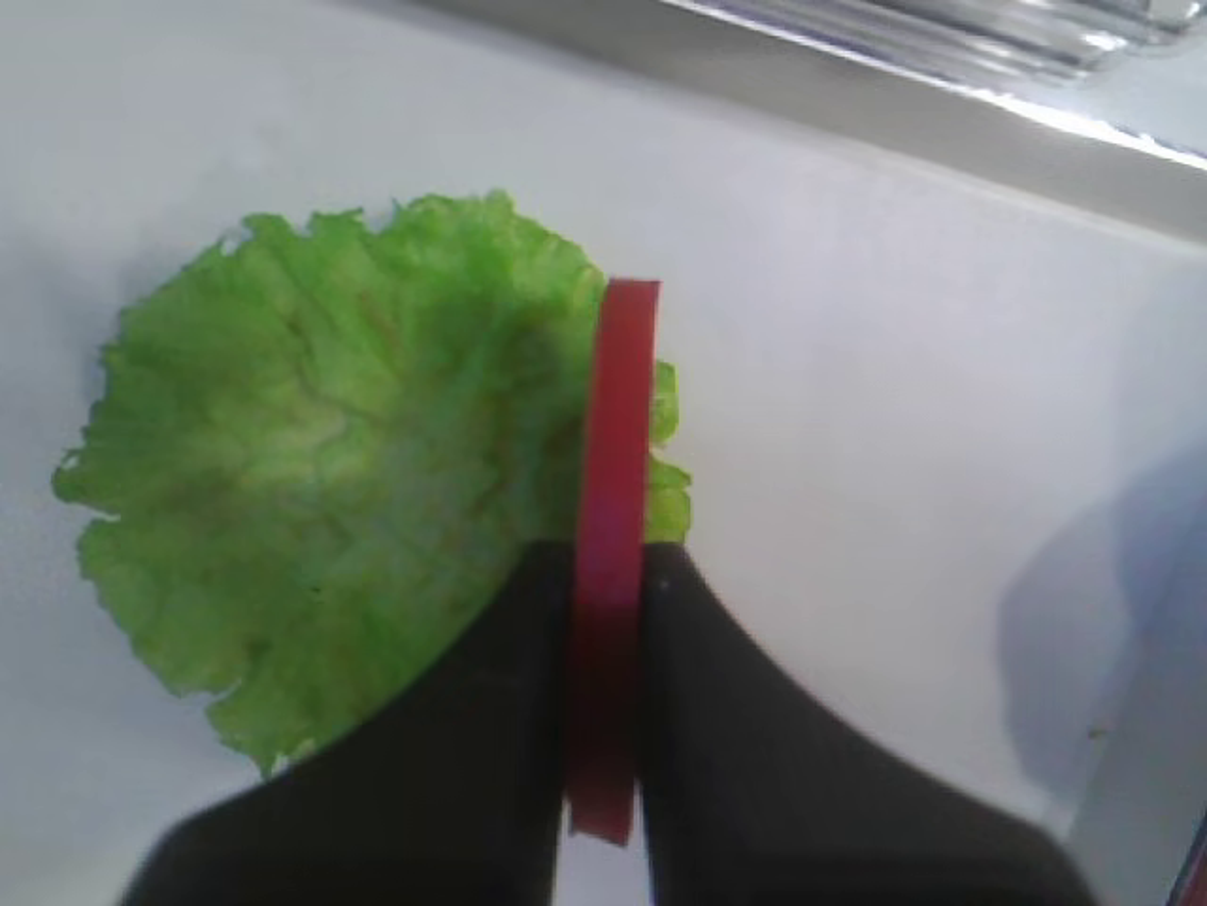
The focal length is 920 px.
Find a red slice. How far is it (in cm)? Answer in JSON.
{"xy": [600, 746], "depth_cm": 10.7}
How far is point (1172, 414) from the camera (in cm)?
20.0
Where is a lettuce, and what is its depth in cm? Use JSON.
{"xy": [332, 435], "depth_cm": 18.8}
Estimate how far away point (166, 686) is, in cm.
19.2
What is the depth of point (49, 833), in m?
0.213
